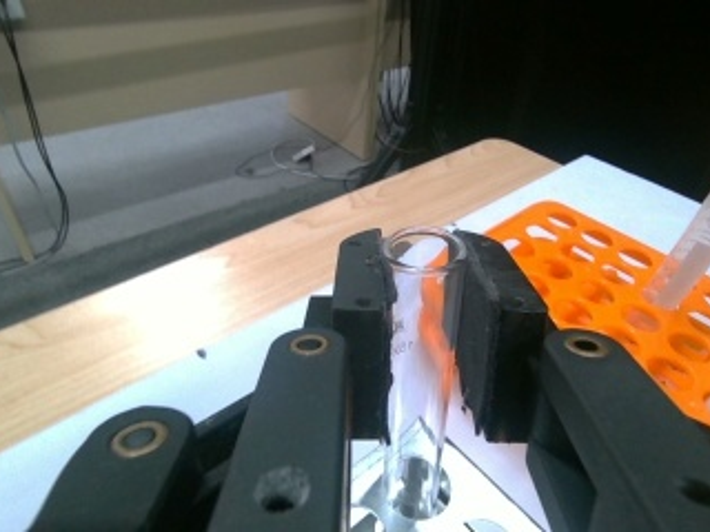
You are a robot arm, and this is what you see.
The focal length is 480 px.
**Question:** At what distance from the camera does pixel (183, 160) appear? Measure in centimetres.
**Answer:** Around 183.8 cm.

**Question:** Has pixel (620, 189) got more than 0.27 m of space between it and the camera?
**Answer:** Yes

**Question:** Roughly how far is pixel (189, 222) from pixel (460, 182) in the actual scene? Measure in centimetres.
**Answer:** ~124.2 cm

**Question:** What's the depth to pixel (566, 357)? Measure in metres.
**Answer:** Pixel (566, 357) sits about 0.069 m away.

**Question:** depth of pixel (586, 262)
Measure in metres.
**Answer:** Close to 0.250 m.

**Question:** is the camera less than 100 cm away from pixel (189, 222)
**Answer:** No

